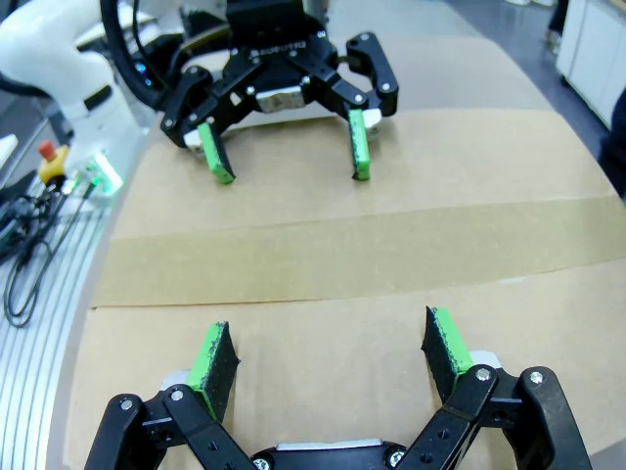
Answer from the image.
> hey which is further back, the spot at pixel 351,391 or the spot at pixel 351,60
The spot at pixel 351,60.
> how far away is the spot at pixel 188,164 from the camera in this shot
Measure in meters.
0.243 metres.
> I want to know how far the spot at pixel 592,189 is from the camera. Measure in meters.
0.188 metres.
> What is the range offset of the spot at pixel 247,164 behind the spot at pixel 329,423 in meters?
0.105 metres.
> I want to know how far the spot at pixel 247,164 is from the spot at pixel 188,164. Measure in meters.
0.046 metres.
